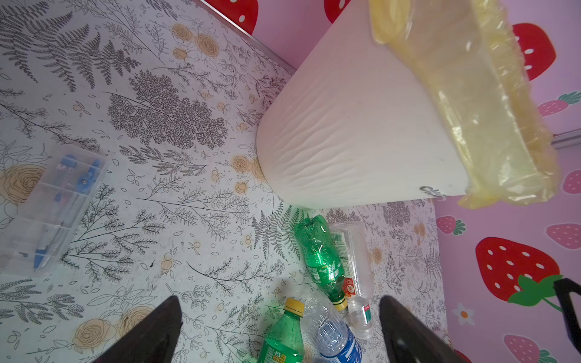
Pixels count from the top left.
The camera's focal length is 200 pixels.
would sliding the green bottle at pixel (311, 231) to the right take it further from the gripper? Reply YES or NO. YES
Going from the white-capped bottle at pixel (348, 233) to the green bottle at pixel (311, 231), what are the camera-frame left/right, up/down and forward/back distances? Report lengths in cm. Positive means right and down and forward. [-7.2, -1.0, -2.9]
